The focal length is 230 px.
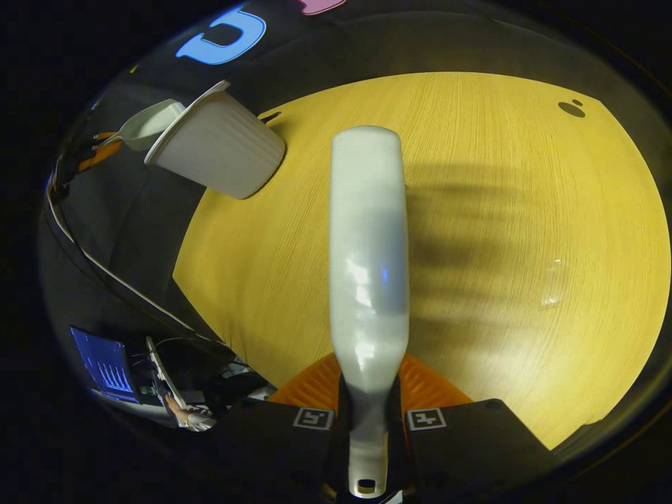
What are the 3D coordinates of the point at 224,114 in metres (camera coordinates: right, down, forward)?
(-0.207, -0.269, 0.283)

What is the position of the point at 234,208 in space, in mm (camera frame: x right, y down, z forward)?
(-237, -112, 475)

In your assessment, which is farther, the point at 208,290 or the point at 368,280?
the point at 208,290

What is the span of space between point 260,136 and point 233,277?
31.4 centimetres

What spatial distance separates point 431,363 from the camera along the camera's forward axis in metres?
0.18

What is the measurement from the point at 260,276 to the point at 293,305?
0.09m

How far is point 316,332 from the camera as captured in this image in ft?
0.90

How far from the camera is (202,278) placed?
497 millimetres

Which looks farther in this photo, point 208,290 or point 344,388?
point 208,290

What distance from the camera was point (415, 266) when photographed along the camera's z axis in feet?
0.71

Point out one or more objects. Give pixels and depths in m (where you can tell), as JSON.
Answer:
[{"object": "small white broom", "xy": [367, 245], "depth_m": 0.092}, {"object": "desktop", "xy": [513, 209], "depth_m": 0.171}, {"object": "lit screen", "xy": [103, 367]}, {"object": "bin", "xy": [218, 148], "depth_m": 0.316}, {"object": "dustpan", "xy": [149, 122]}]

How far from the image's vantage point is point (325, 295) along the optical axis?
280mm

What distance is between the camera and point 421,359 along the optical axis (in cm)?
18.6

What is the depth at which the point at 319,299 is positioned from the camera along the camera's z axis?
282mm

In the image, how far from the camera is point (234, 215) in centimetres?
46.7

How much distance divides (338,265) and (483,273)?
0.16 metres

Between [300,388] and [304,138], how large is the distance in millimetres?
467

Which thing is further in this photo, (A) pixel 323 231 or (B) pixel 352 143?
(A) pixel 323 231
